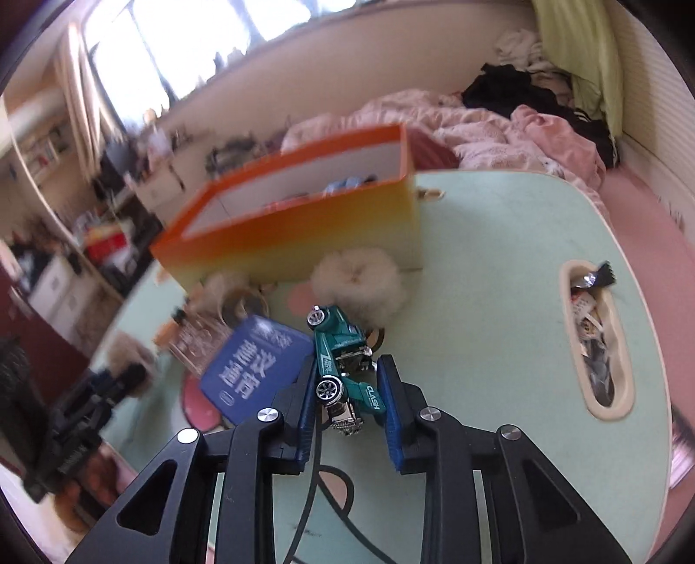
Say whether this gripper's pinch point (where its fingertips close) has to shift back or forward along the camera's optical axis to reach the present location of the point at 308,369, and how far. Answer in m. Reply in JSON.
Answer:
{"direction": "back", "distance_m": 0.021}

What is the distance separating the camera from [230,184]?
0.276 m

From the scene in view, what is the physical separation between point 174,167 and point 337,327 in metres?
1.382

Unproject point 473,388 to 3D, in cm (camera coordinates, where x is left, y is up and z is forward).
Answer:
(-6.1, -4.5, 11.3)

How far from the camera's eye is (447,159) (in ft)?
0.977

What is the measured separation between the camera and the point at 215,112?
1106 millimetres

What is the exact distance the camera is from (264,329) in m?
0.152

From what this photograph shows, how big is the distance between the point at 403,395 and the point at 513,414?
6.0 centimetres

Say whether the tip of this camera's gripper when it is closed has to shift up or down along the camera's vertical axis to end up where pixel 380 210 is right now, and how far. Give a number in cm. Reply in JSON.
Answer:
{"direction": "up", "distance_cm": 8.3}

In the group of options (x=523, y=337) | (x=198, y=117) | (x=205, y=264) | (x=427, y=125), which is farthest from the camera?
(x=198, y=117)

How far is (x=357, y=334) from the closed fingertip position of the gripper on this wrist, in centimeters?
1.9

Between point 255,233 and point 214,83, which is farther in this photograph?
point 214,83

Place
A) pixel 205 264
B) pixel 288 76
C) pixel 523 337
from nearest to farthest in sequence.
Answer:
pixel 523 337 → pixel 205 264 → pixel 288 76

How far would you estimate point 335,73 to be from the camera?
0.928 meters

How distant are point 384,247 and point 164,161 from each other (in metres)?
1.400

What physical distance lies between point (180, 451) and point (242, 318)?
11.7 cm

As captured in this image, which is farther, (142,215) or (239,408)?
(142,215)

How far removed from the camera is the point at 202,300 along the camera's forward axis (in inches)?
7.66

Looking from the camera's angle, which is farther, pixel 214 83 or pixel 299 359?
pixel 214 83

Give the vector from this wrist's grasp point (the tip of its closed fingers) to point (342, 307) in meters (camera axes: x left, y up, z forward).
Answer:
(0.003, 0.030, 0.016)

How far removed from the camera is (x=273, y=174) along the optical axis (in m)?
0.261

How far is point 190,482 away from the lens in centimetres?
4.8

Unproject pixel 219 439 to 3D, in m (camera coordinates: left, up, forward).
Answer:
(0.041, -0.046, 0.070)

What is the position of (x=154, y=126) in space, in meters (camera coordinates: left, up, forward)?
(0.975, 0.860, 0.887)

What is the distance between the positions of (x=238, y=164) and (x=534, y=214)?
4.604 feet

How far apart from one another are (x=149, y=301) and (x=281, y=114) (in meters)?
1.260

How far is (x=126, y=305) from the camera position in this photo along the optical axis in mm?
323
